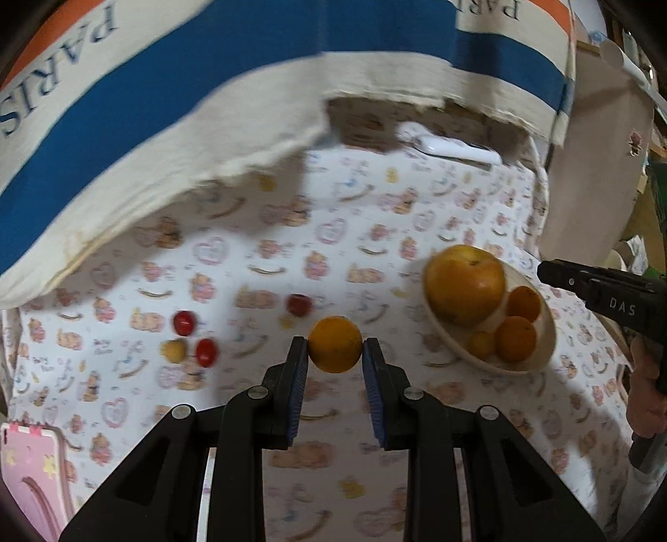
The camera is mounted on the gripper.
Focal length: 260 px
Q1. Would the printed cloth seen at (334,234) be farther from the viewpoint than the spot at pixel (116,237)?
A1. Yes.

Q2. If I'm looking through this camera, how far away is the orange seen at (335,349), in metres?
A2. About 0.117 metres.

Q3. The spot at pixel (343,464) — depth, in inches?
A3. About 6.1 inches.

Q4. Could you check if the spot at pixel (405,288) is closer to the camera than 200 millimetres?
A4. No.

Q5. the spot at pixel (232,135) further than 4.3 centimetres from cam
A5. Yes.

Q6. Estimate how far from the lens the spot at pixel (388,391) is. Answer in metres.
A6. About 0.079 metres.

